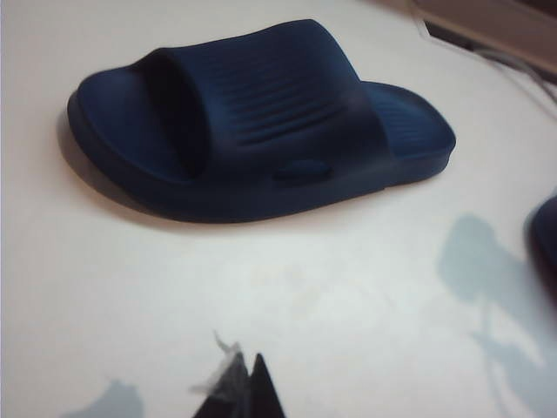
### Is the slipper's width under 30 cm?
Yes.

